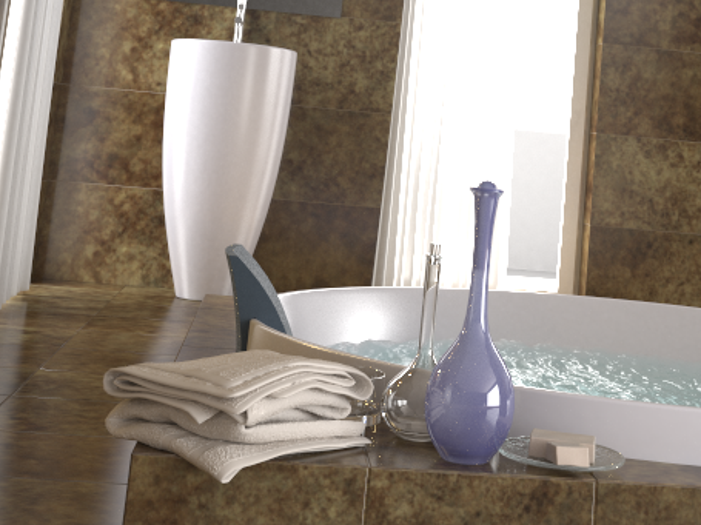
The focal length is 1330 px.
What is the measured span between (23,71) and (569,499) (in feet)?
8.37

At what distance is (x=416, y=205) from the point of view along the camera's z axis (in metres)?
5.18

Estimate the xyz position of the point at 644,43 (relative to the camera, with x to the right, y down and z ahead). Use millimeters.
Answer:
(1171, -846, 5230)

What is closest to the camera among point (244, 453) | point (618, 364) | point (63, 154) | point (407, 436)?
point (244, 453)

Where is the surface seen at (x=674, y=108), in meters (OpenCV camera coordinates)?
(1.28, -0.59, 5.26)

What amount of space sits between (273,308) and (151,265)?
2.41 metres

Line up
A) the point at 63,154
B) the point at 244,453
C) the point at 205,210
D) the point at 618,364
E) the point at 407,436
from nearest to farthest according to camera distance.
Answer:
1. the point at 244,453
2. the point at 407,436
3. the point at 618,364
4. the point at 205,210
5. the point at 63,154

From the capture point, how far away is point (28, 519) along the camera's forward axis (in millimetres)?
2128

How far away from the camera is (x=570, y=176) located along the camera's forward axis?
17.6 feet

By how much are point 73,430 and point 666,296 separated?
313 cm

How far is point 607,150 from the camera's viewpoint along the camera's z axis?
5258 mm

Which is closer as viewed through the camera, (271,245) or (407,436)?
(407,436)

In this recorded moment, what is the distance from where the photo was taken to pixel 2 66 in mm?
4876

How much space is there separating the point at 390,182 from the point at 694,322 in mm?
1626

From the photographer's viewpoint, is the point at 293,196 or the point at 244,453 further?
the point at 293,196

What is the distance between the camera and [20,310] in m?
4.31

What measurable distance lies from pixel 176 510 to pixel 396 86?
3.29 meters

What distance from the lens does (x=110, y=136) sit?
5.15 m

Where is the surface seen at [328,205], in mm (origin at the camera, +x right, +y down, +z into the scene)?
(-83, -218, 5218)

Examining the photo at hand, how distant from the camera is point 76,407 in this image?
2.94 metres

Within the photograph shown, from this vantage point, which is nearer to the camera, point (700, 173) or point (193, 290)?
point (193, 290)

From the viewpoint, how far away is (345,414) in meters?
2.15

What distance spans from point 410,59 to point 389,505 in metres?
3.28
